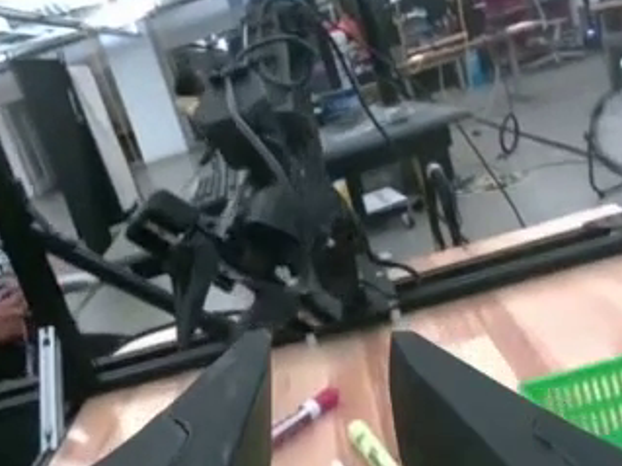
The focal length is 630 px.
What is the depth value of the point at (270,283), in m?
0.518m

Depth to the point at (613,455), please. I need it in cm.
6.5cm

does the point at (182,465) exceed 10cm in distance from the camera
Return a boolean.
False

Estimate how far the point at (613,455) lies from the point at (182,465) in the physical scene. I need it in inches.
1.7in

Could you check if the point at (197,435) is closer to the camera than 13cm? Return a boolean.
True

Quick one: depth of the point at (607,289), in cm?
70.3cm

